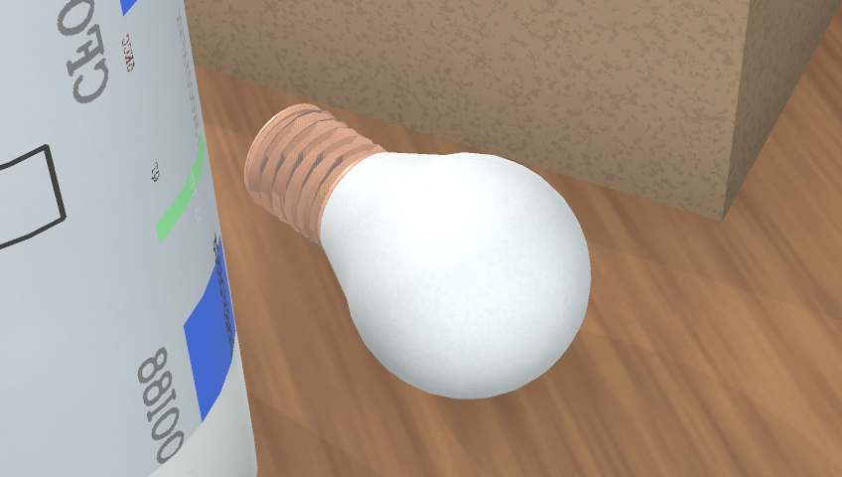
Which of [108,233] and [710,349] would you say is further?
[710,349]

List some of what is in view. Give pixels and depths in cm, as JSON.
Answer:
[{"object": "bulb", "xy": [431, 251], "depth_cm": 30.7}]

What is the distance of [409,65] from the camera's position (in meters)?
0.39

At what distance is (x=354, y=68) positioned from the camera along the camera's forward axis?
40.0 cm

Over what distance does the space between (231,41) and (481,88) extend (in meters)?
0.07

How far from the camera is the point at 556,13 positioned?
359 mm

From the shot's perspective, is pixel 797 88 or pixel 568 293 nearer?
pixel 568 293

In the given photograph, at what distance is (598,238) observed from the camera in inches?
14.68

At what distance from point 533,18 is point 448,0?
21mm

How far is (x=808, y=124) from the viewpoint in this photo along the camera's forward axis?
0.40 metres

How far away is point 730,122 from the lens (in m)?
0.36

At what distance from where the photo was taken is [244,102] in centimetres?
41.4

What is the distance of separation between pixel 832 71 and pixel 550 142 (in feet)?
0.27

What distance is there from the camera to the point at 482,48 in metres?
0.38

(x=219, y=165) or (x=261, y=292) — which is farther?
(x=219, y=165)

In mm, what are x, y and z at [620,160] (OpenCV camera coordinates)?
(46, -18, 378)

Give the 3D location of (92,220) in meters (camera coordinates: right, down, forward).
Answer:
(-0.048, -0.003, 0.236)

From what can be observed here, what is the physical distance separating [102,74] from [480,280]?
0.10 metres
